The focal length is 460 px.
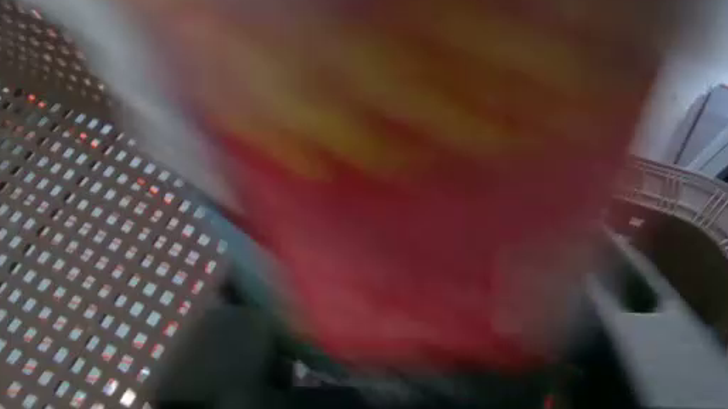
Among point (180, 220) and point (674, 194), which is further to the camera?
point (180, 220)

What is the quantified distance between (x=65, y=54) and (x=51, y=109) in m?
0.059

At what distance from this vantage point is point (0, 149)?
0.988ft

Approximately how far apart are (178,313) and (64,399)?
67mm

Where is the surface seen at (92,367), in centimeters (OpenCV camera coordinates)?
(-13.7, 8.2, 24.0)

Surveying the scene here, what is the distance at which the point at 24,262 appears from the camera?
0.269 meters

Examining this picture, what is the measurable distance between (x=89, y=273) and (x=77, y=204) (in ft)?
0.151

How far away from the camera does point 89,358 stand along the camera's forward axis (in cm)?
24.2

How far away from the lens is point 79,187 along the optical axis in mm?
282

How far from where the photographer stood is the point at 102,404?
0.760ft

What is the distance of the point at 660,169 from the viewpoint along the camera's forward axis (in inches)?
5.98

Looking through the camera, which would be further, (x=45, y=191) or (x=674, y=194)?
(x=45, y=191)

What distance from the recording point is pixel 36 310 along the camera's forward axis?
0.257 m

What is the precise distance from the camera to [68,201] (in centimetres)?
28.0

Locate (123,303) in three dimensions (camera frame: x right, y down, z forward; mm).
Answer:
(-127, 52, 250)

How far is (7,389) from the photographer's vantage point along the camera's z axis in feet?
0.796

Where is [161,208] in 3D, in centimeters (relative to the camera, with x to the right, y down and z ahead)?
(-11.4, 0.2, 26.8)

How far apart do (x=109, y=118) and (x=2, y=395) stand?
16.1cm

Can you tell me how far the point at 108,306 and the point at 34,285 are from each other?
1.94 inches
